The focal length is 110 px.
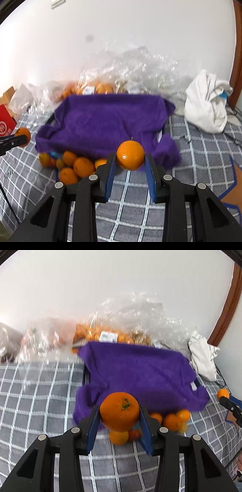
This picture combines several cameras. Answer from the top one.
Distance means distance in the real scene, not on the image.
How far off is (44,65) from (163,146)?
2.281 ft

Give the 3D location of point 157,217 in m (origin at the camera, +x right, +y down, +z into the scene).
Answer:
(0.056, 0.154, 0.128)

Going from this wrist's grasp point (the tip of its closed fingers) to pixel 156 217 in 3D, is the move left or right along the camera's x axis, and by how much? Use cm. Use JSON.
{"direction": "right", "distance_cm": 4.1}

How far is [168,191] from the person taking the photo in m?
0.06

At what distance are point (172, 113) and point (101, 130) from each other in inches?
7.98

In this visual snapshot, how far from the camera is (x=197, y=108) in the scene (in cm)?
23.4

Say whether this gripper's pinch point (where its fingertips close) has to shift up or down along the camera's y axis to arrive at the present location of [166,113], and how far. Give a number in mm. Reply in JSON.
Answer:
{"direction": "up", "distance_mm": 62}

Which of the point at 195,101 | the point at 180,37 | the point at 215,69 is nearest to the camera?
the point at 195,101

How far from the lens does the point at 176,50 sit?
0.35m

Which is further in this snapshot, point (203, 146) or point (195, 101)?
point (195, 101)

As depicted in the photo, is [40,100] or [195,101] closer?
[195,101]

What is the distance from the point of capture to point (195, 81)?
0.902 feet

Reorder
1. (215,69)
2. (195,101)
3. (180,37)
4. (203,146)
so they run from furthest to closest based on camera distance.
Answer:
1. (215,69)
2. (180,37)
3. (195,101)
4. (203,146)

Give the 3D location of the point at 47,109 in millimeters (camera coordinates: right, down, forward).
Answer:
(-302, -51, 399)

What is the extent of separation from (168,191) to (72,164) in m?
0.21

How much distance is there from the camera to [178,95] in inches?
14.13

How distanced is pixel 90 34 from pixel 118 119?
39.0 cm

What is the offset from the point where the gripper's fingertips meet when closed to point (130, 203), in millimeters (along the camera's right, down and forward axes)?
(2, 94, 28)

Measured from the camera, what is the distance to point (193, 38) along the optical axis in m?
0.29

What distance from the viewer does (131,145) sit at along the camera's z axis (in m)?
0.12

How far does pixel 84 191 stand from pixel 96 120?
269 millimetres

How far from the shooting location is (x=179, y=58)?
1.206ft

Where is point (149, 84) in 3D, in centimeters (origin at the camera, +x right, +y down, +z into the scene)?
(9.7, -12.7, 37.7)

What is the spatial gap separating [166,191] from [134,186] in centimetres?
13.6

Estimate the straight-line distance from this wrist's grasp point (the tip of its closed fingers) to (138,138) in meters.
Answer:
0.13

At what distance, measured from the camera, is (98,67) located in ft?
1.42

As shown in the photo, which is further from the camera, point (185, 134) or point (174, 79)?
point (174, 79)
